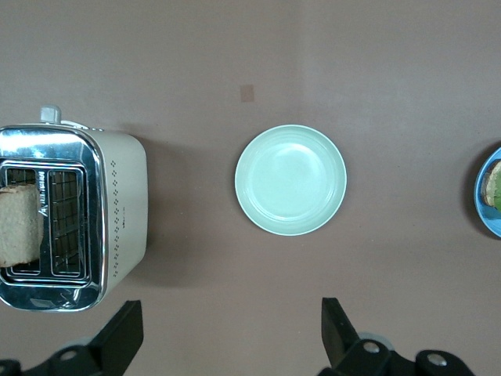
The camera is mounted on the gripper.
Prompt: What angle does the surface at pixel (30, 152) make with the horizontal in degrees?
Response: approximately 2 degrees

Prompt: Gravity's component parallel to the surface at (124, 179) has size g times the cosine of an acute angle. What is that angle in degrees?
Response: approximately 1 degree

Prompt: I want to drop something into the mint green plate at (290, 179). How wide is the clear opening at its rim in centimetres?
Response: approximately 18.4 centimeters

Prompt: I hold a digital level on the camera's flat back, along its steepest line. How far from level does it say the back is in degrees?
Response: approximately 7 degrees

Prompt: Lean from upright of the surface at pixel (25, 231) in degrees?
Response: approximately 29 degrees

